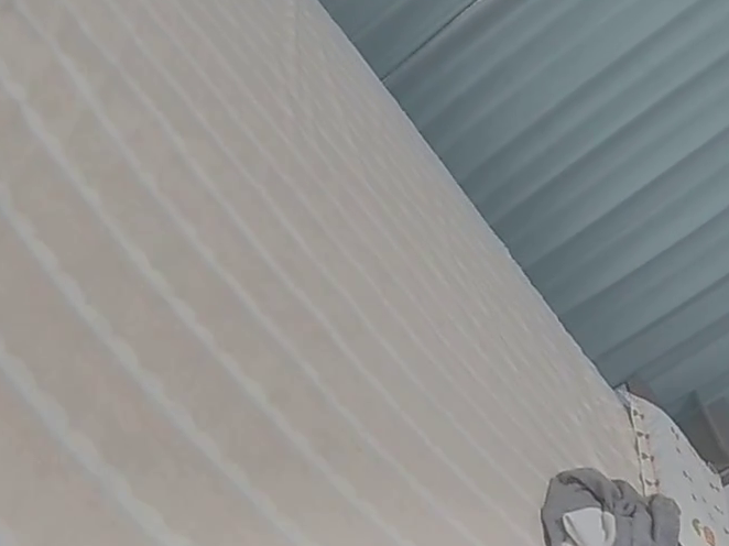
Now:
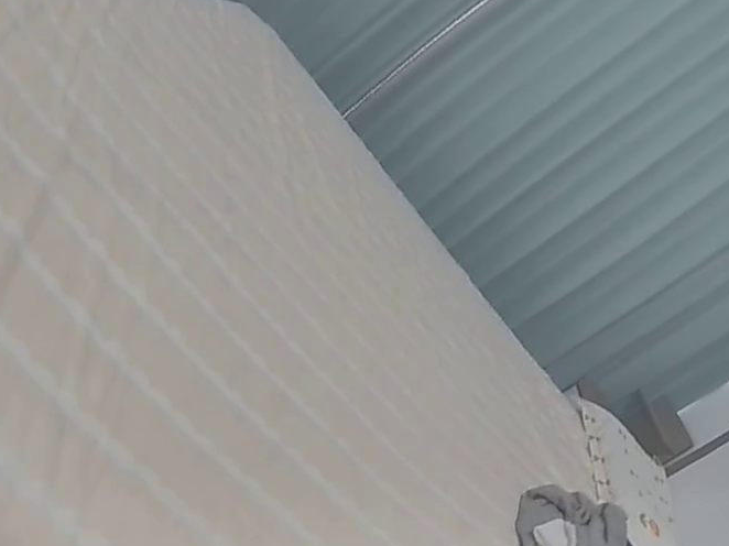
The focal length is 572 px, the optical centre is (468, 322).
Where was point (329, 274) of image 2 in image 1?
[329, 198]
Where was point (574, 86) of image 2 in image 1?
[624, 54]
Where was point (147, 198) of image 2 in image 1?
[101, 64]
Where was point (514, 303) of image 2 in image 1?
[558, 291]
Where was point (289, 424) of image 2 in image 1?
[232, 328]
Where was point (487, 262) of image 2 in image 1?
[529, 245]
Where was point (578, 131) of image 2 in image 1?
[629, 103]
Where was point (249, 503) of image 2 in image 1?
[142, 405]
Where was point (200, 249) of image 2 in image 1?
[158, 126]
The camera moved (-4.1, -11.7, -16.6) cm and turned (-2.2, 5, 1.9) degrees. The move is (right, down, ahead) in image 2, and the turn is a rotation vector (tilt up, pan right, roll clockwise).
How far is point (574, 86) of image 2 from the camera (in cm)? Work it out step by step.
In image 1: (624, 54)
Lens distortion: too large to triangulate
Estimated depth: about 179.2 cm
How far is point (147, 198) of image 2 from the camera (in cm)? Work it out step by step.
In image 1: (101, 64)
Lens distortion: too large to triangulate
Estimated depth: about 59.8 cm
